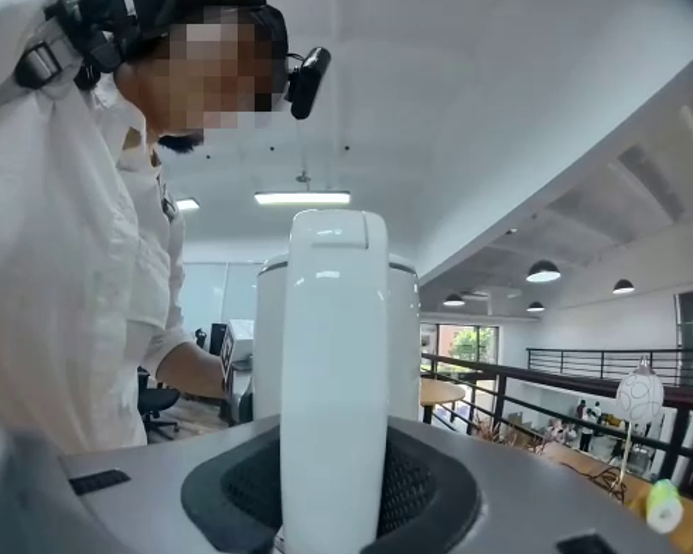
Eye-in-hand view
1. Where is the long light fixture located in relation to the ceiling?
The long light fixture is mounted below the white ceiling.
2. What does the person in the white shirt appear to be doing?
Handling an object with a hand
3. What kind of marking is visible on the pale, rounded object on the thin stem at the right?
Dark curved outlines
4. what depth is the point at (499,352) at
Reply in plain English.
From the viewpoint of this photo, the point at (499,352) is 5.61 metres away.
